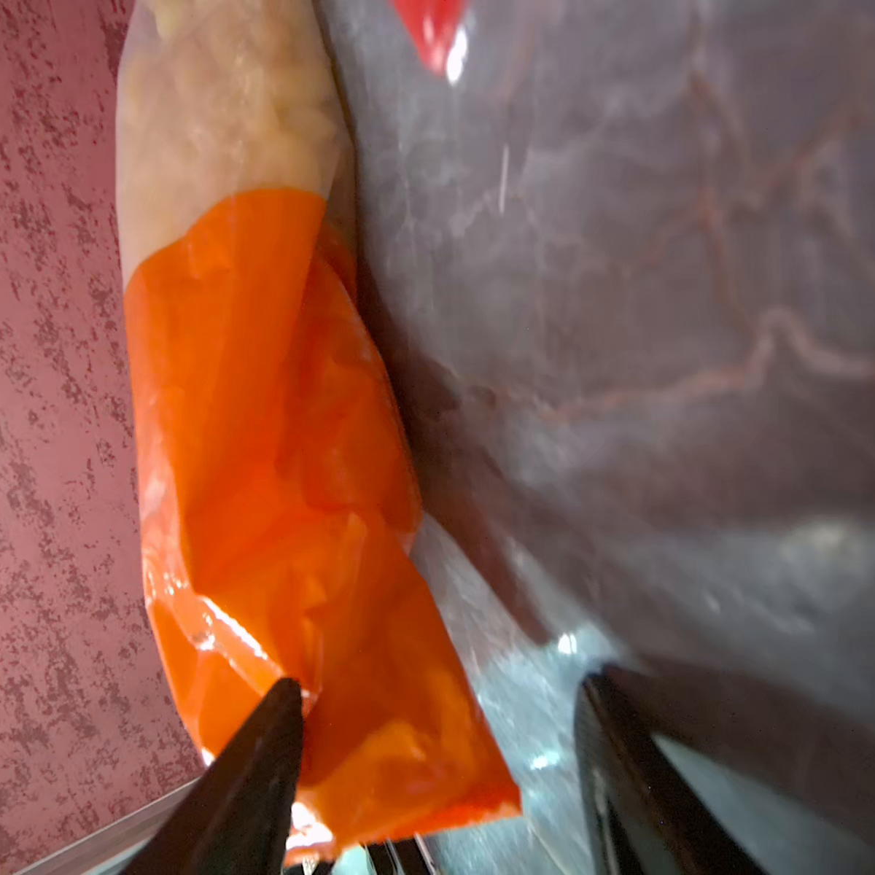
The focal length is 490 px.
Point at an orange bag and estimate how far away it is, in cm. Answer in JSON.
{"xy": [278, 481], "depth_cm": 11.4}
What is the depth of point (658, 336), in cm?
6.1
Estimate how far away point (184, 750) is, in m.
0.492
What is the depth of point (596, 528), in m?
0.078
